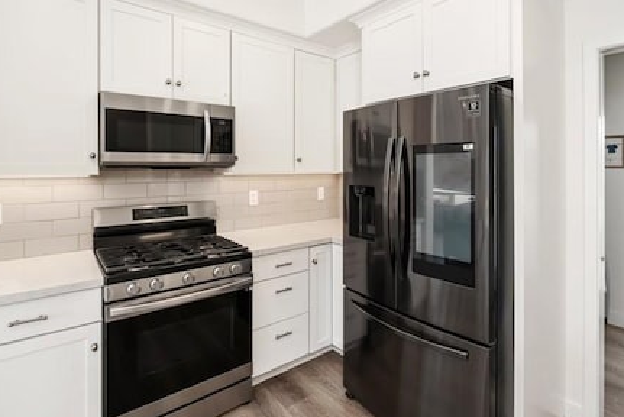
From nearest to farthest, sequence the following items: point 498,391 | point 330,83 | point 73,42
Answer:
point 498,391
point 73,42
point 330,83

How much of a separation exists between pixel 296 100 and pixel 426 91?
124 cm

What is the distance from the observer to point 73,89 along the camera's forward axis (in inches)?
79.6

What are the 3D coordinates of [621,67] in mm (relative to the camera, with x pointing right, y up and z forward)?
(2772, 1264, 3090)

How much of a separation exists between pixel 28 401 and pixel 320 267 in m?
1.71

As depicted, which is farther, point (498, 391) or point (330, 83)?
point (330, 83)

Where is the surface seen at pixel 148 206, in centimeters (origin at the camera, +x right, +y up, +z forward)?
(-108, 3, 253)

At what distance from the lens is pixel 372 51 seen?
234cm

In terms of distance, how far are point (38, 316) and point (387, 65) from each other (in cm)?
221

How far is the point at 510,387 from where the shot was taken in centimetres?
171

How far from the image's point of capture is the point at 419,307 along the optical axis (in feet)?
6.14

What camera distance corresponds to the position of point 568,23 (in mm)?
1991

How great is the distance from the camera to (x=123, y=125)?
2.11m

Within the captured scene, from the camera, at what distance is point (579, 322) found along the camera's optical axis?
2.07m

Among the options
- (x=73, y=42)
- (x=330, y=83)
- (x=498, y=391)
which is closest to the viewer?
(x=498, y=391)

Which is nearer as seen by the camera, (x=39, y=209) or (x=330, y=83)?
(x=39, y=209)

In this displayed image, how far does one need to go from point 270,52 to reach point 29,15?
1.44 meters

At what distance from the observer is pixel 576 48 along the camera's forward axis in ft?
6.45

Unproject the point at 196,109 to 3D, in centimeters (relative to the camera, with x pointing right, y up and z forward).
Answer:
(-73, 64, 234)

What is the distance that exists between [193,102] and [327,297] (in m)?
1.69

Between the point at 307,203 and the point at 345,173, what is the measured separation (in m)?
1.19

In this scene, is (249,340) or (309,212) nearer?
(249,340)

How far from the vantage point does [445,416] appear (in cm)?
180
